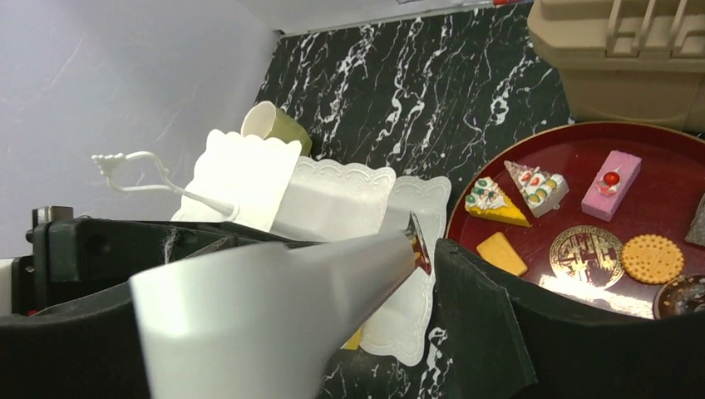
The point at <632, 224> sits 37.3cm from the camera.
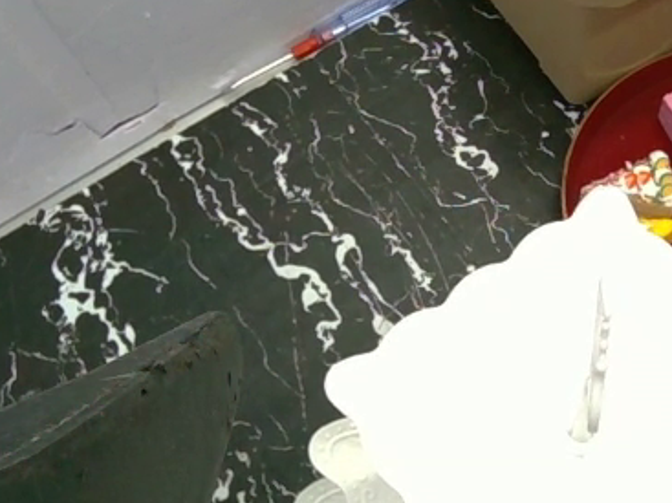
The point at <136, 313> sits 64.5cm from the camera.
